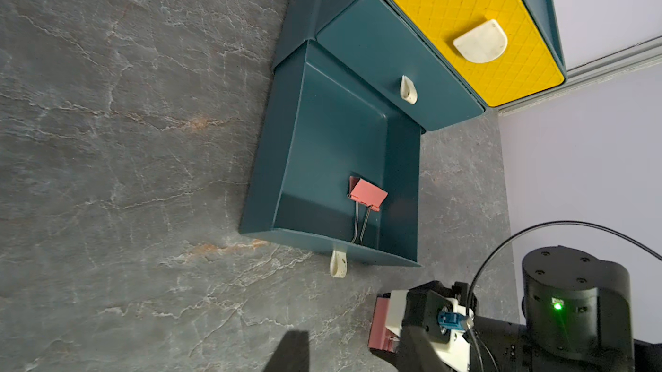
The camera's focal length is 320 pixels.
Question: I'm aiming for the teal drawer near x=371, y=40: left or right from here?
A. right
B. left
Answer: A. right

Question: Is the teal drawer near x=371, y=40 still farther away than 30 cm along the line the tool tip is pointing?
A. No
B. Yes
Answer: A. No

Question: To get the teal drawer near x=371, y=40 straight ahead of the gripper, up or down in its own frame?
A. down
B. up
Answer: B. up

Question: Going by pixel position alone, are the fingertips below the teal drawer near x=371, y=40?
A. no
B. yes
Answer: B. yes

